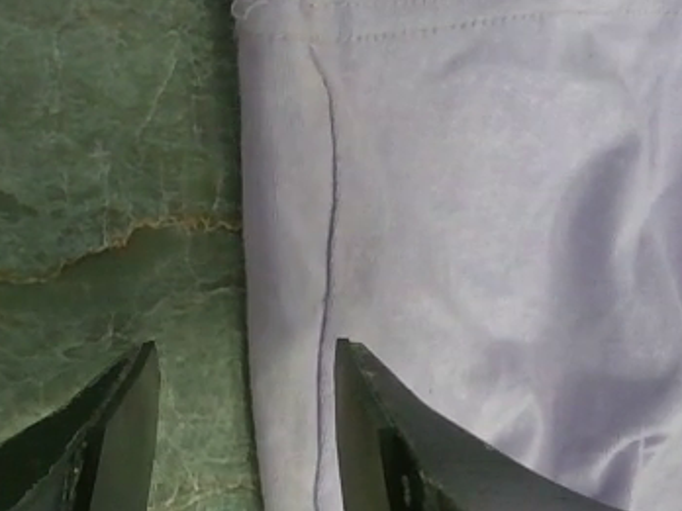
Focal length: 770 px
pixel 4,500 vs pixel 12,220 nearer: Pixel 4,500
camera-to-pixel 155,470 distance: 0.161 meters
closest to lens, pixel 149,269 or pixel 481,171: Pixel 149,269
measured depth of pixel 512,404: 0.201 meters
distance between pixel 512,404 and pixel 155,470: 0.093 meters
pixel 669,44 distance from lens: 0.205 meters
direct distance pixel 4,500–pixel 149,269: 0.080 meters
